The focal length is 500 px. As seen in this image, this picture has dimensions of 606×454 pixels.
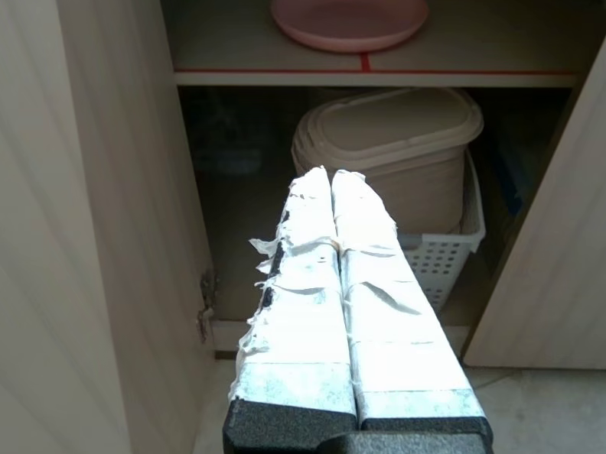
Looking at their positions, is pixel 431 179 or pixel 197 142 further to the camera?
pixel 197 142

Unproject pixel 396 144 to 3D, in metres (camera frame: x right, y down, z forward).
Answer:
(0.114, -0.100, 0.611)

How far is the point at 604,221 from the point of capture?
55.2 centimetres

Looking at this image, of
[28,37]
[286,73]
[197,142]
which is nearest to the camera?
[28,37]

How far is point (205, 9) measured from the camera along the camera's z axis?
26.14 inches

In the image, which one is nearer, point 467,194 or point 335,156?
point 335,156

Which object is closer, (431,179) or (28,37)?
(28,37)

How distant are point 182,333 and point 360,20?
1.475ft

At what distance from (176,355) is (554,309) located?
49.4 centimetres

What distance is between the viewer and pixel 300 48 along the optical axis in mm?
593

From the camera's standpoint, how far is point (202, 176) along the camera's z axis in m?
1.03

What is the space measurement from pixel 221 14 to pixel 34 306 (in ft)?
1.64

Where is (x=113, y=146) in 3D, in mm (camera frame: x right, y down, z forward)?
(-146, -62, 376)

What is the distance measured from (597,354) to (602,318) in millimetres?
96

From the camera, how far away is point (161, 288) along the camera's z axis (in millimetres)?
508

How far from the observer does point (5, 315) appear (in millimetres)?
258

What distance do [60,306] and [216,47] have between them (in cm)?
39.3

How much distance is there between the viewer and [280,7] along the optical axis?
63.0cm

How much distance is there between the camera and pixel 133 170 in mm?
421

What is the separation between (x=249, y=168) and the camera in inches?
41.49

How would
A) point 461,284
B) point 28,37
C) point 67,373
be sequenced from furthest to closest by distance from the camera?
point 461,284
point 67,373
point 28,37

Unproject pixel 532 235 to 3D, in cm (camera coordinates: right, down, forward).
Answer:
(26.1, 0.9, 57.0)
